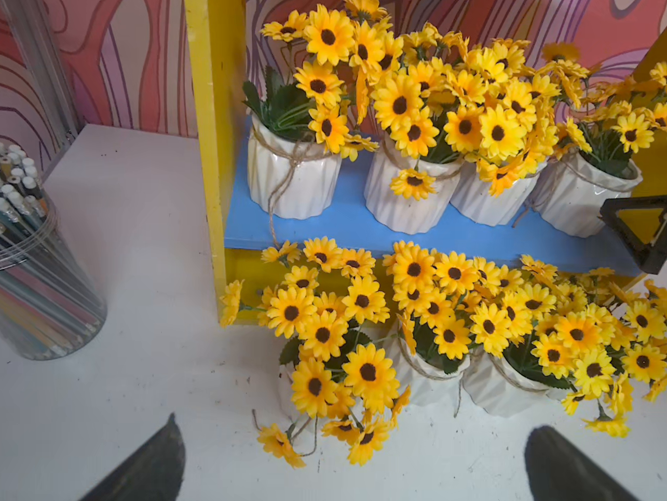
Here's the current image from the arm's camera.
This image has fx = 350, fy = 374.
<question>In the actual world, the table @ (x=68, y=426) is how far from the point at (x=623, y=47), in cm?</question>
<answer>94.7 centimetres</answer>
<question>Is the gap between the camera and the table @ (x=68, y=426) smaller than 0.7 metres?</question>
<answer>yes</answer>
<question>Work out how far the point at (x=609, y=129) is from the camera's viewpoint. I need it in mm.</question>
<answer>340 millimetres</answer>
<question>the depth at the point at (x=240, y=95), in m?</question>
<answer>0.365 metres</answer>
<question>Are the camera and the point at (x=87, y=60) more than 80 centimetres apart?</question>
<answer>no</answer>
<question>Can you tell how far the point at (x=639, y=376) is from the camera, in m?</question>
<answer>0.333 metres</answer>
